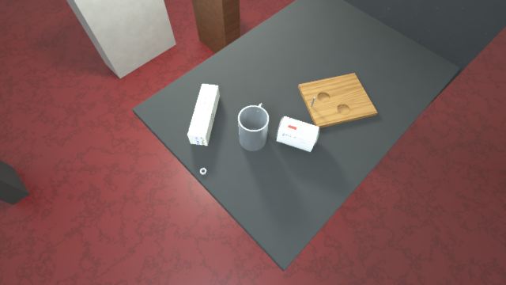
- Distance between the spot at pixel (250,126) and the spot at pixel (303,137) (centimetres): 17
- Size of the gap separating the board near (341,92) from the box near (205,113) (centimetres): 26
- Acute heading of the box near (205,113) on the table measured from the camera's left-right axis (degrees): 82
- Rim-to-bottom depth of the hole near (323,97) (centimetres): 1
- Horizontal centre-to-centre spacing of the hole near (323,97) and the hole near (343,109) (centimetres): 7
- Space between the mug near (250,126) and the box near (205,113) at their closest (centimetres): 9
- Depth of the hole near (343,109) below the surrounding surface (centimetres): 1
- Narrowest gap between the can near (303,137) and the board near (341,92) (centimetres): 3
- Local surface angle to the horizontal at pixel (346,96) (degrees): 0
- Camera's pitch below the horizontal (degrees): 62
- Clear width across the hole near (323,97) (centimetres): 4
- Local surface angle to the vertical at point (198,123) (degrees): 90
